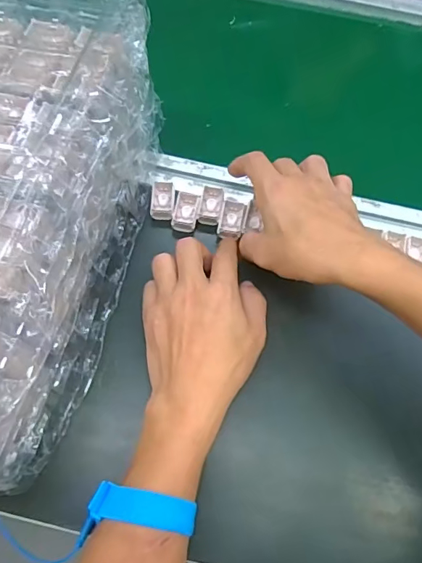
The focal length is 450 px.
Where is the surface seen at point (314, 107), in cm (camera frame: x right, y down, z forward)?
(25.1, -42.1, 109.3)

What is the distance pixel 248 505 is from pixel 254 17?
99.4cm

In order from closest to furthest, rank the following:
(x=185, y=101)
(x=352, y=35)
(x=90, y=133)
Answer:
(x=90, y=133) → (x=352, y=35) → (x=185, y=101)

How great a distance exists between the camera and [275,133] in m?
1.148

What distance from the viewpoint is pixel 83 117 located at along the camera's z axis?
31.6 centimetres

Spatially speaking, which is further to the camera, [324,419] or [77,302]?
[324,419]

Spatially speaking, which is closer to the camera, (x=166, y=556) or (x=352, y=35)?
(x=166, y=556)

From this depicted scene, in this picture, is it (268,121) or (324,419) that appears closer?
(324,419)

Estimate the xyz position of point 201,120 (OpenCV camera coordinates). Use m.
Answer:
(-0.025, -0.406, 1.135)

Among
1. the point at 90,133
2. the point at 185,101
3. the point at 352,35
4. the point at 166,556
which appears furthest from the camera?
the point at 185,101

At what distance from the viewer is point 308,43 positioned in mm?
1009

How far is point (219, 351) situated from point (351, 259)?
11.1cm

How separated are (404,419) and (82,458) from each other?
259 mm

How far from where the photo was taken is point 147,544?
0.896 ft

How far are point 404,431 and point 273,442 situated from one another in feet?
0.350

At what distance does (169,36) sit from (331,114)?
0.421m

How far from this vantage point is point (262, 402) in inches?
14.13

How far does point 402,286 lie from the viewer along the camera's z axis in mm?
282

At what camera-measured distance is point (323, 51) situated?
1012 millimetres

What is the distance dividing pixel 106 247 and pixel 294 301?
6.49 inches

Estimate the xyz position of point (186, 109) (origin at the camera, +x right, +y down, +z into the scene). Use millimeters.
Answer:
(-60, -426, 1120)

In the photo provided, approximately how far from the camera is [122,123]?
33.8 cm

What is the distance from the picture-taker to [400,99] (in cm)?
103.6
